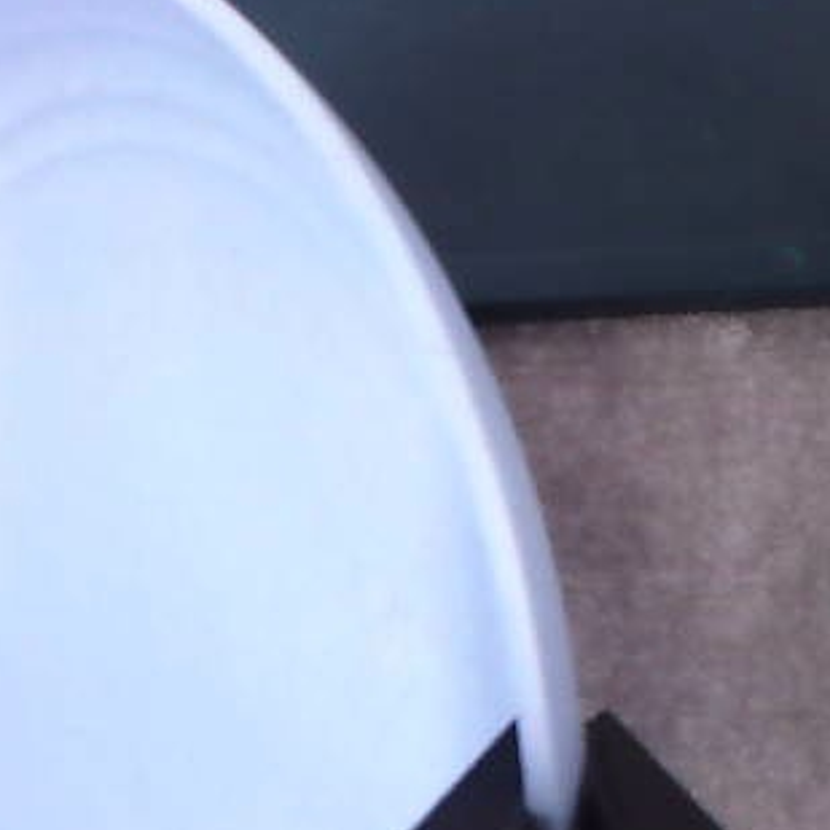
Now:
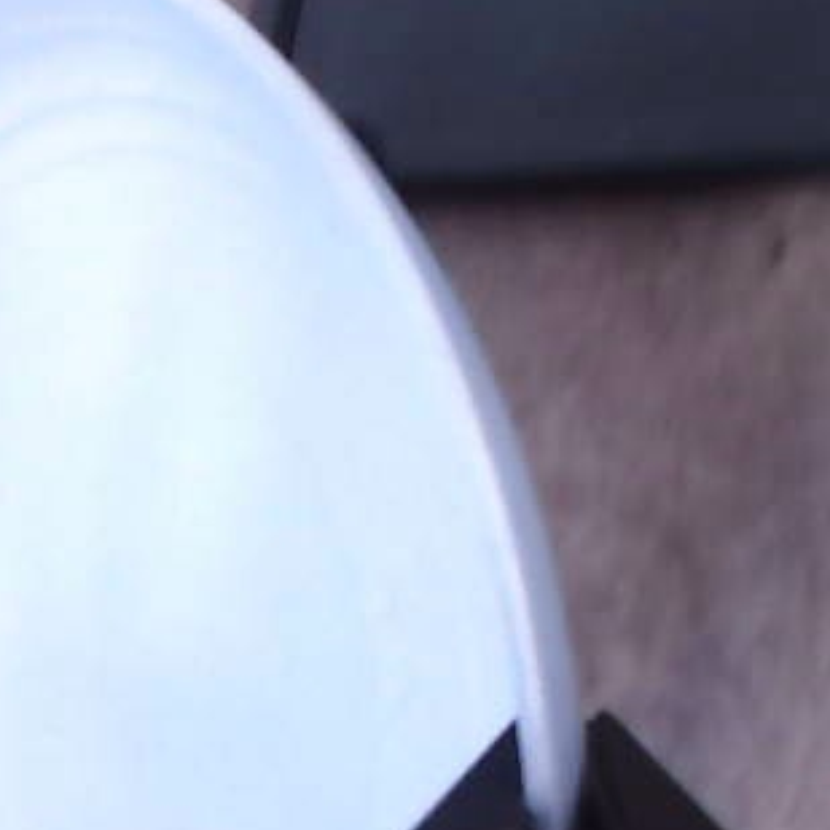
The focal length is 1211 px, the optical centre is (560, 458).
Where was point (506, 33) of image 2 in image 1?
hidden
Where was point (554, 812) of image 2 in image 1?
on the gripper
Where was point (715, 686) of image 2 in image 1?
hidden
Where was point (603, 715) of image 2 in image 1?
on the gripper
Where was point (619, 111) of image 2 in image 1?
hidden
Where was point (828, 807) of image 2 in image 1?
out of view
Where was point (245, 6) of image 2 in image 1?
out of view
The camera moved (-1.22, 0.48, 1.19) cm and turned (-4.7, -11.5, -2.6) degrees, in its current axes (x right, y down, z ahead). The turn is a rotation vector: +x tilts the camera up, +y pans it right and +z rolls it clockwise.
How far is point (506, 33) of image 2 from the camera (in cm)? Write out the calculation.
Same point in image 1: hidden, so can't triangulate
Depth by eye ≈ 28.5 cm
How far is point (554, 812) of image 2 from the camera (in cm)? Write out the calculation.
Same point in image 1: it moves with the camera, so can't triangulate
Depth by eye ≈ 10.0 cm
